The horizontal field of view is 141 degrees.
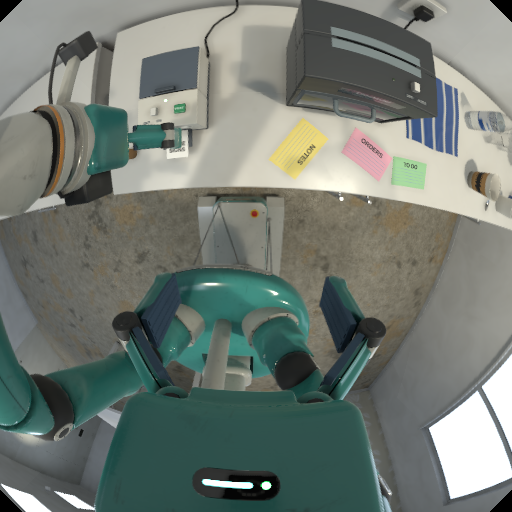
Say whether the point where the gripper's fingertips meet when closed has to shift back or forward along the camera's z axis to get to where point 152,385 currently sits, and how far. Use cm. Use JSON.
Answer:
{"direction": "back", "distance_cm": 7.0}

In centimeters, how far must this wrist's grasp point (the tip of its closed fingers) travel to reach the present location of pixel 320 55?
30.8

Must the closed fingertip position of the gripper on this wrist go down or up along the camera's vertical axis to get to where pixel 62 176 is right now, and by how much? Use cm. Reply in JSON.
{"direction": "up", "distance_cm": 7.0}

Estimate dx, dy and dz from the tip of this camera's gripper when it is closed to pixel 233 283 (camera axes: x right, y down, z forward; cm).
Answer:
(-5.3, 4.8, 39.2)

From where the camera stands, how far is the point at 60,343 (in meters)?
2.304

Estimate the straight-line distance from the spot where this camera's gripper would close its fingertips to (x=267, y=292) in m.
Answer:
0.410

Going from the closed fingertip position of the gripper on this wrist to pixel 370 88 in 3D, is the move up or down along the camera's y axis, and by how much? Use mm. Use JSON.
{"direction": "up", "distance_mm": 258}

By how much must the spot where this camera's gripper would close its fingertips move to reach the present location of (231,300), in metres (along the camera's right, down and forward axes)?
(-0.061, 0.096, 0.409)

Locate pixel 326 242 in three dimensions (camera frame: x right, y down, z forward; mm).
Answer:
(497, -95, 1413)

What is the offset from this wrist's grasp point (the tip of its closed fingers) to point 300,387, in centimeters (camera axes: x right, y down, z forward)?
(9.5, 24.7, 22.8)

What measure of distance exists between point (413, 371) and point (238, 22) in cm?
300.5

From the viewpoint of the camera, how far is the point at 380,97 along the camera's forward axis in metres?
0.212

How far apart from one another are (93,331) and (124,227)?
5.665 feet

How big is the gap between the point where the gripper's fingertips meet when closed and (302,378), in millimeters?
365

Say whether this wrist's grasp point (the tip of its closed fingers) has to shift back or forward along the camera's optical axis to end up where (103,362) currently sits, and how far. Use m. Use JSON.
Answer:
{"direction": "forward", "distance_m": 0.144}

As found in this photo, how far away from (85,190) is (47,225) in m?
2.323

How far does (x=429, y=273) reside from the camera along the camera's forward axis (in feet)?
5.051

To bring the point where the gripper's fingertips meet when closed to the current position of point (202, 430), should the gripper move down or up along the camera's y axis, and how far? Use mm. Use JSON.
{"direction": "down", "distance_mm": 21}

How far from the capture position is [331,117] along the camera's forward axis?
1.243 ft

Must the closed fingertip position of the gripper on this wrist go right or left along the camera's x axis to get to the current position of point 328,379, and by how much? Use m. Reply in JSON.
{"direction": "right", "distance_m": 0.032}
